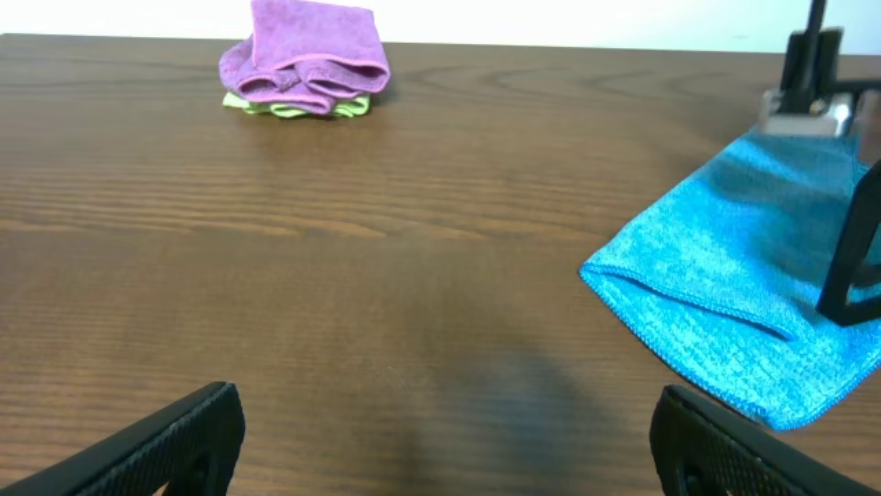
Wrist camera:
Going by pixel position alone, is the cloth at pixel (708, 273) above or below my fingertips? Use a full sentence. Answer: The cloth at pixel (708, 273) appears above the fingertips in the frame.
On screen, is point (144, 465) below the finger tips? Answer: Yes.
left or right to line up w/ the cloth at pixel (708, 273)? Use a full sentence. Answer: The side of the gripper that the cloth at pixel (708, 273) is on is the right.
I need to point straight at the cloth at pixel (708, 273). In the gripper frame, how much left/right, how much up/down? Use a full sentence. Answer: The sideways and vertical offset from the gripper's axis to the cloth at pixel (708, 273) is 0.176 metres right and 0.072 metres down.
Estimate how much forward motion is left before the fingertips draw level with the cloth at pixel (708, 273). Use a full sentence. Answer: To be level with the cloth at pixel (708, 273), the gripper must still advance 0.188 metres.
